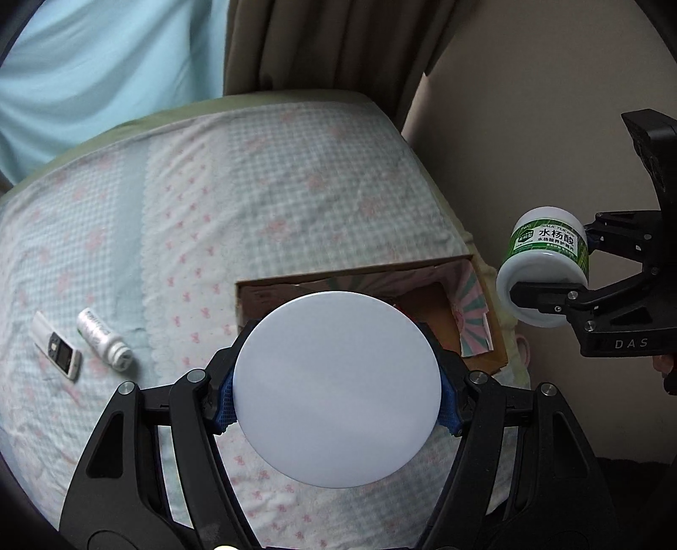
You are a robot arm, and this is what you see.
The distance from the camera to point x=170, y=107 exceeds that to point x=395, y=357 by 56.8 cm.
Measured point to point, point x=424, y=214 and point x=170, y=107 are 87.9 cm apart.
The actual distance between point x=132, y=138 and point x=465, y=244 is close to 75.7 cm.
The depth of point x=465, y=244 is 46.5 cm.
Taking depth into account, point x=172, y=211 and point x=491, y=67 are 75.7 cm apart.
From where the picture was taken, point x=491, y=67 is about 41.9 cm away.
For point x=424, y=214 versus point x=172, y=211, closer to the camera is point x=172, y=211.
